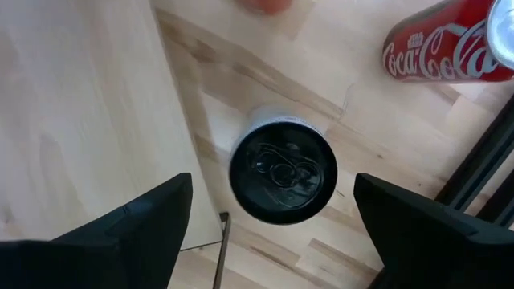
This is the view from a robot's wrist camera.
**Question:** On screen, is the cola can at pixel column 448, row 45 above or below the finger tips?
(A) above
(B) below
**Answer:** A

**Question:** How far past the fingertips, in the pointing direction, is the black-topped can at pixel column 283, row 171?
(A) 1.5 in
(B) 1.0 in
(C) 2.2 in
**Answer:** B

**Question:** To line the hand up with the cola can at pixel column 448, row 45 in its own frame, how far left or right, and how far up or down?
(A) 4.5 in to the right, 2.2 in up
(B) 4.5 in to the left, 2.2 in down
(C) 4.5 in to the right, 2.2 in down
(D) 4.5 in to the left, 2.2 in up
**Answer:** A

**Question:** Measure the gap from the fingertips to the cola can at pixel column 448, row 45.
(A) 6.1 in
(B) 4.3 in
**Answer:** A

